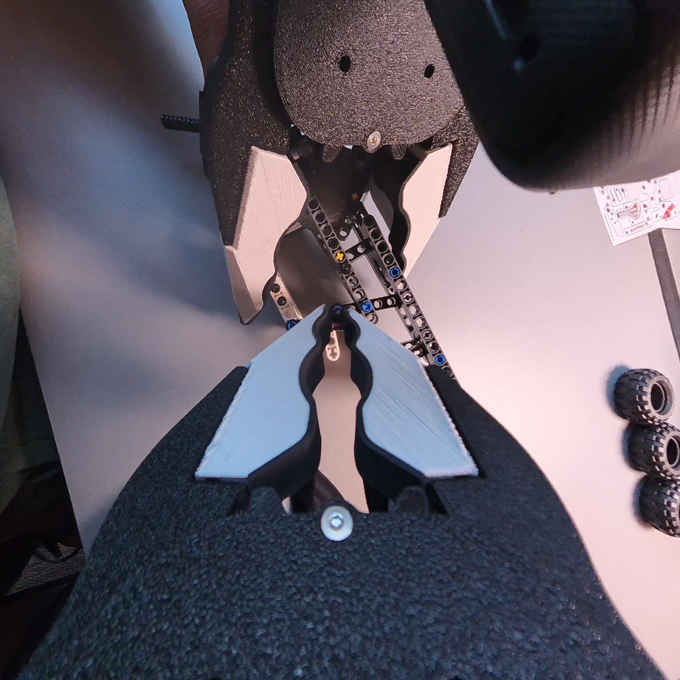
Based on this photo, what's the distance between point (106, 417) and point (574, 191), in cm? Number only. 45.8
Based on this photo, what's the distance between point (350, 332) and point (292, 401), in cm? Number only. 5.2
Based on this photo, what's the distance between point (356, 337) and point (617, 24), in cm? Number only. 9.2
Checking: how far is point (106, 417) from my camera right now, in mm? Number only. 169
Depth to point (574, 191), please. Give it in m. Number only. 0.304
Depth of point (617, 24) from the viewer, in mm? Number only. 34
